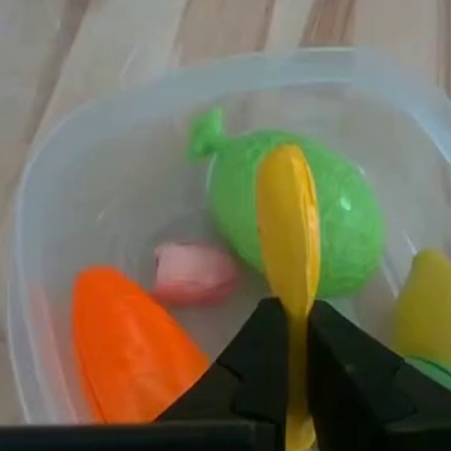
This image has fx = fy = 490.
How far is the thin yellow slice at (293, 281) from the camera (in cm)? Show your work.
Real size ≈ 6.5 cm
Endpoints: (281, 145), (308, 449)
Apparent size = sqrt((308 - 281)^2 + (449 - 145)^2) = 305 px
Distance from the camera = focal length * real size / apparent size = 490 * 6.5 / 305 = 10.4 cm
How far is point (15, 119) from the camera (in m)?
0.203
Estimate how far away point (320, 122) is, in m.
0.222
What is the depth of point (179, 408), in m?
0.062
